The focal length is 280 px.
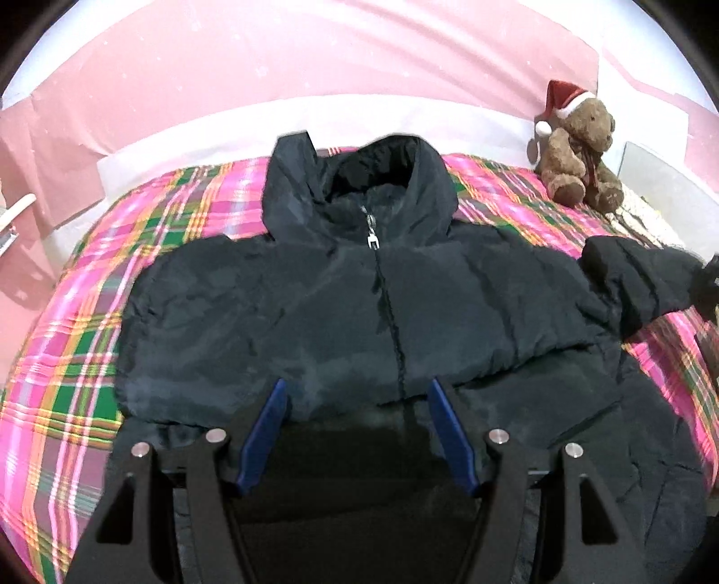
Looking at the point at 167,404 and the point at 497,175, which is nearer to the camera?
the point at 167,404

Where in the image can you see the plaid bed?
(72, 360)

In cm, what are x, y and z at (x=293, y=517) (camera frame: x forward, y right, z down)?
(10.5, -3.0, 10.2)

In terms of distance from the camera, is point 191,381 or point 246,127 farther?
point 246,127

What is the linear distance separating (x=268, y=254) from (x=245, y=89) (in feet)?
1.969

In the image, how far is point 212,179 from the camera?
0.501 metres

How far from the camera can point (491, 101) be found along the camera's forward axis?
1.869ft

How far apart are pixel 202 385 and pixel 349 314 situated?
0.352 feet

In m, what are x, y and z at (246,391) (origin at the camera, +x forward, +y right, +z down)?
(0.151, -0.064, 0.049)

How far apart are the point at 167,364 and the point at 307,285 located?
0.117 metres

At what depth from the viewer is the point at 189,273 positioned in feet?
0.637

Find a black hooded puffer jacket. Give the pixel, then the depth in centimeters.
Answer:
[360, 306], 18.8 centimeters

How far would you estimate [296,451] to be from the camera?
5.19 inches

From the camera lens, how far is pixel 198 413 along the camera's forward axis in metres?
0.138

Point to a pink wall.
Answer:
(270, 68)

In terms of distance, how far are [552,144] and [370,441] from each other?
2.945 feet

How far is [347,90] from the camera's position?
1.760 feet

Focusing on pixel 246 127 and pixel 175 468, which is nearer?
pixel 175 468

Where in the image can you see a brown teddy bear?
(578, 153)

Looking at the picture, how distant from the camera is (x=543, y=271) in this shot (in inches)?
10.63

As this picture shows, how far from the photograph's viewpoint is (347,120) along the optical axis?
0.596 metres
